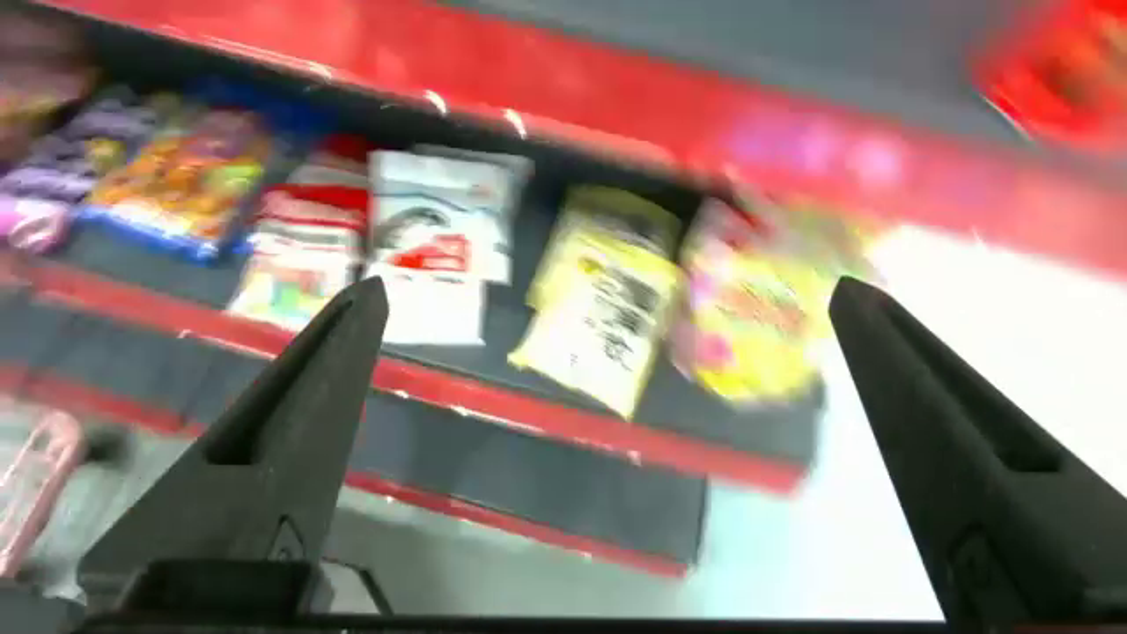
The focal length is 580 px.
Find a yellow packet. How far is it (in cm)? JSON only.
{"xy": [592, 337], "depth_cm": 61.8}
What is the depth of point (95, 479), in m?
1.012
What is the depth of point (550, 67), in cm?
24.1
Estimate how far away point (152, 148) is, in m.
0.667
